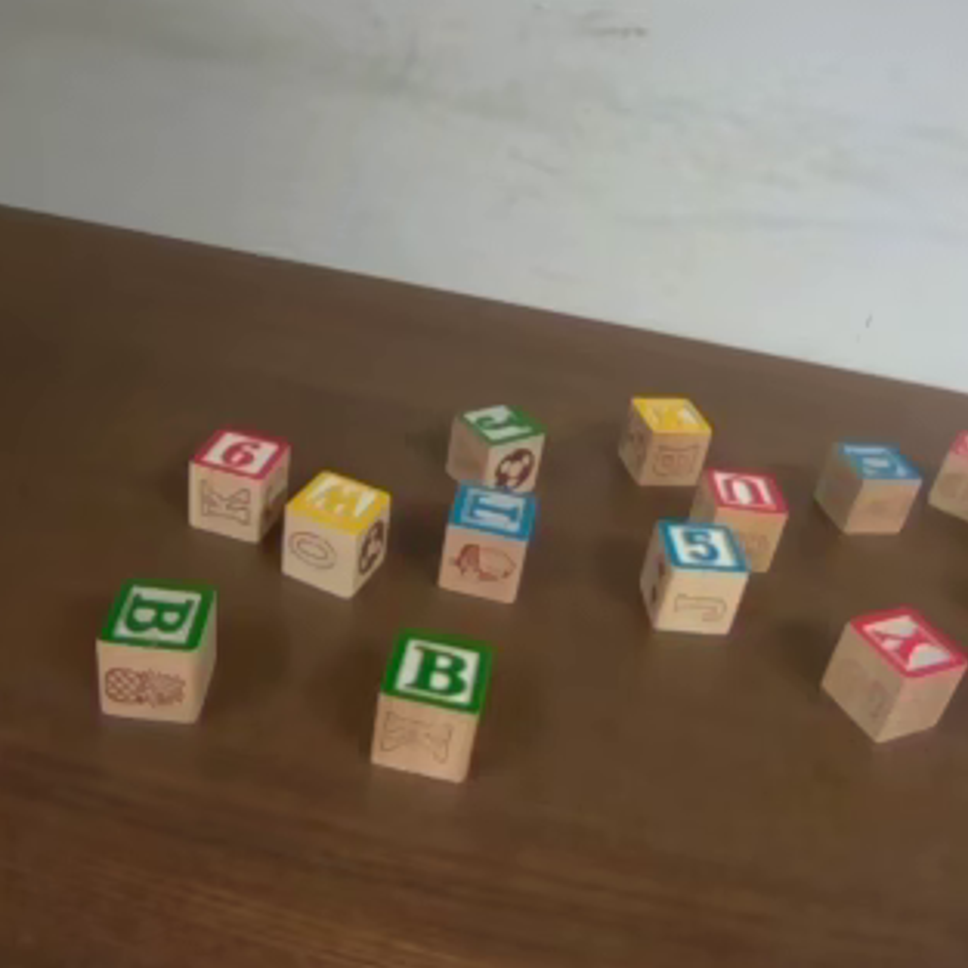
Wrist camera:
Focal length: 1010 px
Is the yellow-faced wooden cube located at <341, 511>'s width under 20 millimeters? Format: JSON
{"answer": false}
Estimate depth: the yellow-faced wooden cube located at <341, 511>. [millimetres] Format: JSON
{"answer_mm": 366}
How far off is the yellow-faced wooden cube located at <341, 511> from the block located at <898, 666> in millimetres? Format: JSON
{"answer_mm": 197}
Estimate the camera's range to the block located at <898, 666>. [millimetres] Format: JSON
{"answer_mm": 331}
